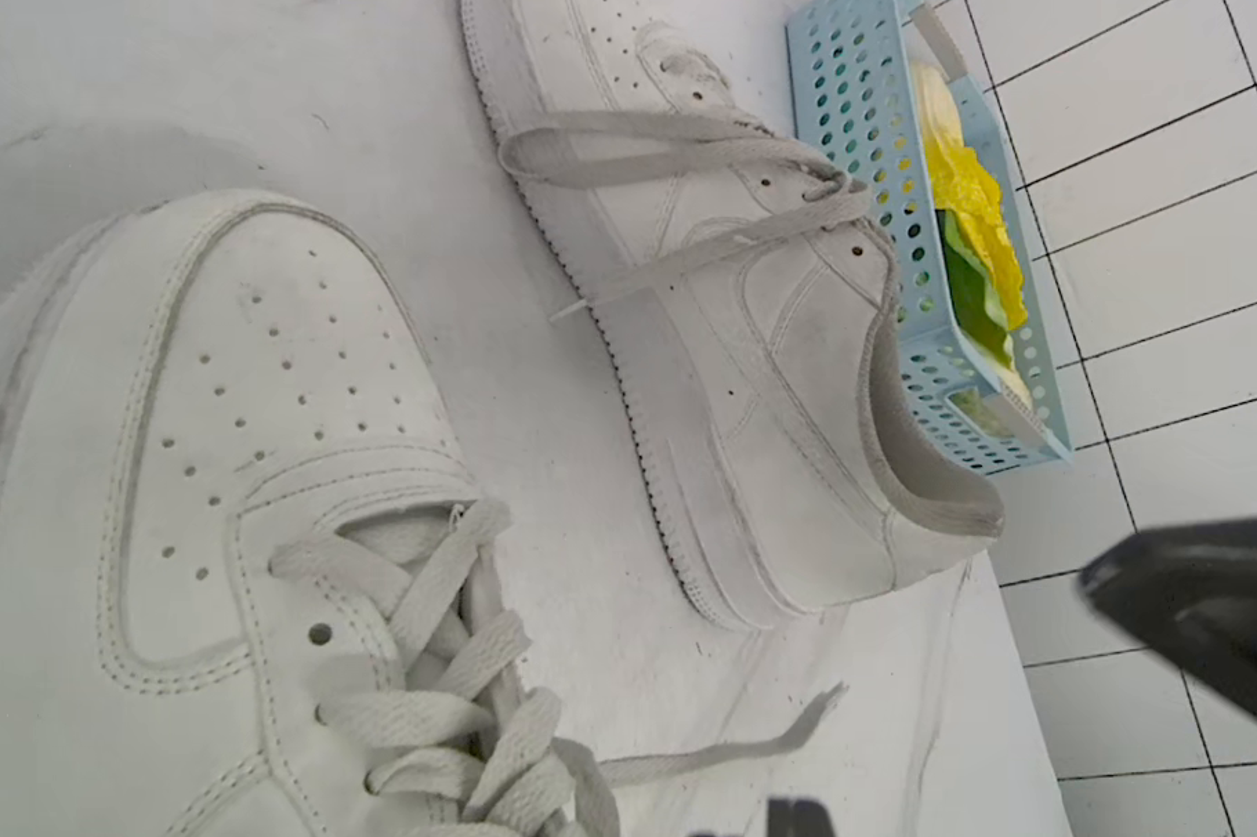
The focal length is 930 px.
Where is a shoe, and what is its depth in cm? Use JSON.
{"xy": [714, 235], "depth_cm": 31.0}
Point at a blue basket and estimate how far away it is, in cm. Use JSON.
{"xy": [852, 39], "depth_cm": 57.1}
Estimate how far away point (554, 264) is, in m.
0.354
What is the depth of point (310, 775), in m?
0.150
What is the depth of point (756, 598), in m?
0.320
